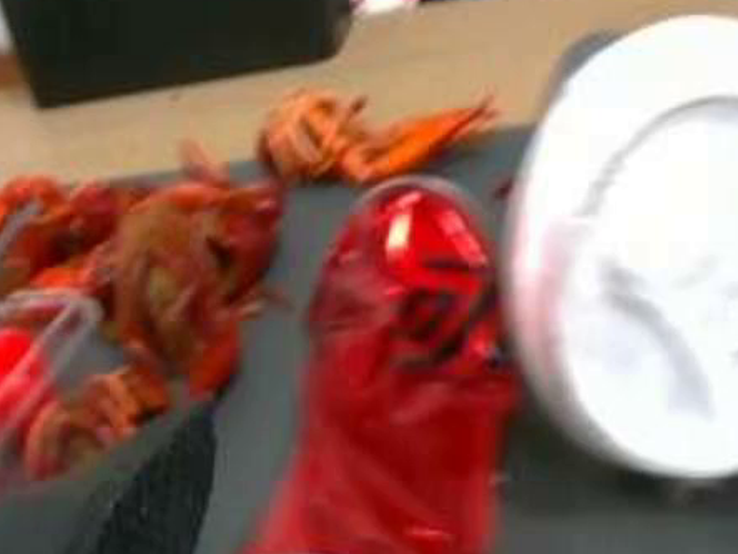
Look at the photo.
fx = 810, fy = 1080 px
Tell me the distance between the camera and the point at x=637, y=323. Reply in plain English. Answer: 192 mm.
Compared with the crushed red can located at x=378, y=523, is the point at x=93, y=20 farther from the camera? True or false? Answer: true
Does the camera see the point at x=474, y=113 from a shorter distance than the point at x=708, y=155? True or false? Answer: false
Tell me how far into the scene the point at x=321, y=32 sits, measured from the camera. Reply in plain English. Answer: Roughly 591 mm from the viewpoint.
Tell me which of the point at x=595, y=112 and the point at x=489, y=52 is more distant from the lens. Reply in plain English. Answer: That's the point at x=489, y=52.
